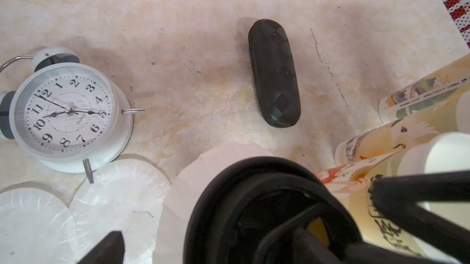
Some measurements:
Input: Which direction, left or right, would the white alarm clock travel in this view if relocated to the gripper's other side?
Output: right
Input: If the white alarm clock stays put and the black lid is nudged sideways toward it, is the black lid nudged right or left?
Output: left
